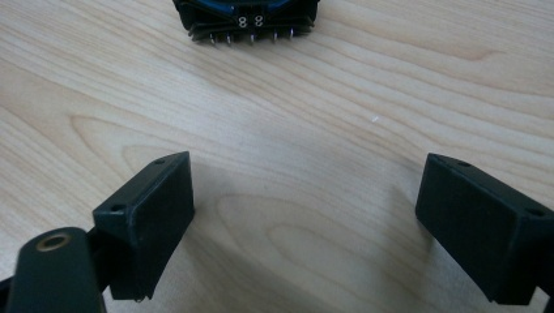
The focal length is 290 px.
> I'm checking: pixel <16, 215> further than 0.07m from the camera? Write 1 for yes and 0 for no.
1
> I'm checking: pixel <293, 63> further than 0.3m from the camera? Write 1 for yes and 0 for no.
0
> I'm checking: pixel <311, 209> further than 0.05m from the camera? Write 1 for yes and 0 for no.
1
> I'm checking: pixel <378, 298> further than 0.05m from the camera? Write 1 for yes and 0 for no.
1
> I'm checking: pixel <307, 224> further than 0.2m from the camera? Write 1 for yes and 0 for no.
0
